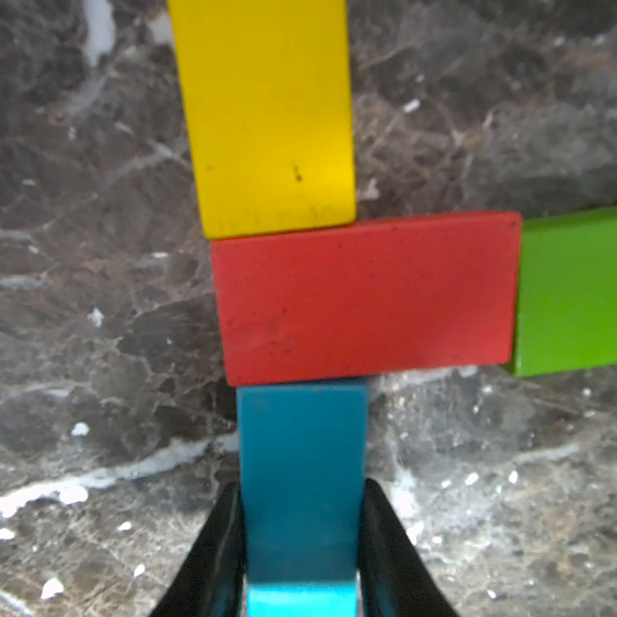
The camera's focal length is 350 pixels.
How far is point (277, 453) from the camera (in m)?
0.08
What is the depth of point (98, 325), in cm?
8.6
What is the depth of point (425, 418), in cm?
9.3
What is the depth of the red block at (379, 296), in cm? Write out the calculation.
True span ≈ 5.9 cm
Opposite edges: (218, 311), (517, 284)
Span in pixels = √((517 − 218)² + (311 − 284)²) = 300 px
Distance = focal length × true span / span in pixels = 350 × 5.9 / 300 = 6.9 cm
